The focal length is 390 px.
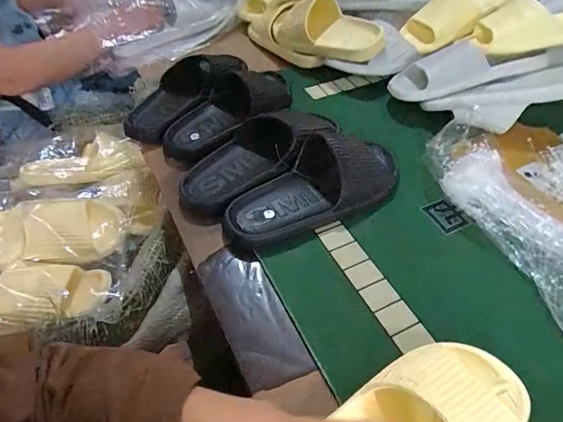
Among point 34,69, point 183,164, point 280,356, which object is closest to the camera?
point 280,356

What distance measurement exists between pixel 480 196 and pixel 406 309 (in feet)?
0.618

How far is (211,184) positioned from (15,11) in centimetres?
66.0

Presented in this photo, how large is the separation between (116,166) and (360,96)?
0.469 metres

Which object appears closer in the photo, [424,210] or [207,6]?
[424,210]

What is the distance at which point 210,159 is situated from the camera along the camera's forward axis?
0.574m

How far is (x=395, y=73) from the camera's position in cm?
73.1

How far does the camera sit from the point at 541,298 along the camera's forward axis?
445 millimetres

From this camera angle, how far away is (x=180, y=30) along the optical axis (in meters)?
0.887

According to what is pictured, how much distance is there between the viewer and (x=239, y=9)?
898mm

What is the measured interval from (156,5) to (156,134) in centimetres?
38.9

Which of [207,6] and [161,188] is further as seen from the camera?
[207,6]

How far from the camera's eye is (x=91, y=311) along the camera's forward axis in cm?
48.2

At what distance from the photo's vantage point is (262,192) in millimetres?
523

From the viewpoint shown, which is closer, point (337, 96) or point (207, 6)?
point (337, 96)

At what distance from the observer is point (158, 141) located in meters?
0.631

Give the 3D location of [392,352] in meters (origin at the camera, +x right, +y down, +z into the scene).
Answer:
(0.113, 0.145, 0.400)

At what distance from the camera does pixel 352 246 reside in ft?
1.633

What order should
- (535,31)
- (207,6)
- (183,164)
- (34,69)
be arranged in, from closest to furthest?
(183,164) → (535,31) → (34,69) → (207,6)

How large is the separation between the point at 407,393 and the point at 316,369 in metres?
0.094

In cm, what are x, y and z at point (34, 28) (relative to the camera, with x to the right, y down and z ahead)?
(-54.2, -40.0, 84.4)

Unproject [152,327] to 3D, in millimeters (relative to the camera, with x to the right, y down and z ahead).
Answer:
(-164, 149, 486)

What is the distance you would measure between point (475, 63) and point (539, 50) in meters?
0.102
